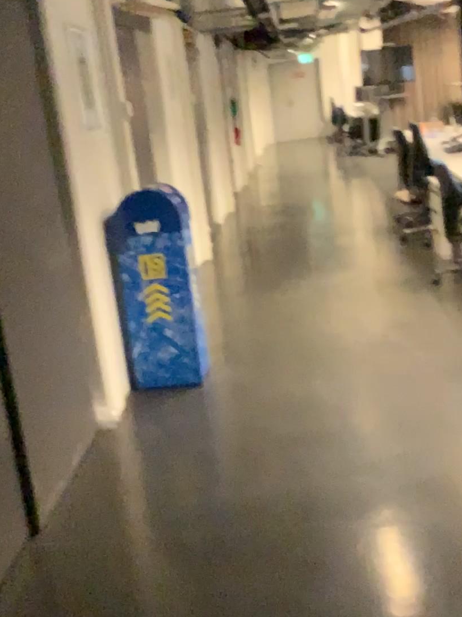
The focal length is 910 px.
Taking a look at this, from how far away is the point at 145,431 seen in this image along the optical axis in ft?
14.2

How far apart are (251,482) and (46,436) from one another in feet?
2.71

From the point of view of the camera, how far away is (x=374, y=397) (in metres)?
4.30

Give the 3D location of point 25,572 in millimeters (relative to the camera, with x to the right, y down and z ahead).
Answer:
(-695, 890, 3064)

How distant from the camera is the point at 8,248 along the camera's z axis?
336 cm

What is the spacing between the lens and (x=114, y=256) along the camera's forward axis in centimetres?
485

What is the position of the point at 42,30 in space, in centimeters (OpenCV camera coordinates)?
(-84, -123, 404)

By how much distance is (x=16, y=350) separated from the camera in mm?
3346

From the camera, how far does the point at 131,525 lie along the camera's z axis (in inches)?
133

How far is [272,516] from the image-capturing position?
331 centimetres

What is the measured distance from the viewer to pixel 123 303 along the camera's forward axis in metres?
4.87

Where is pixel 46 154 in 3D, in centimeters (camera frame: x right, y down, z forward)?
(-80, -67, 394)

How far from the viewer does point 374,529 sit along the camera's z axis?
312 cm
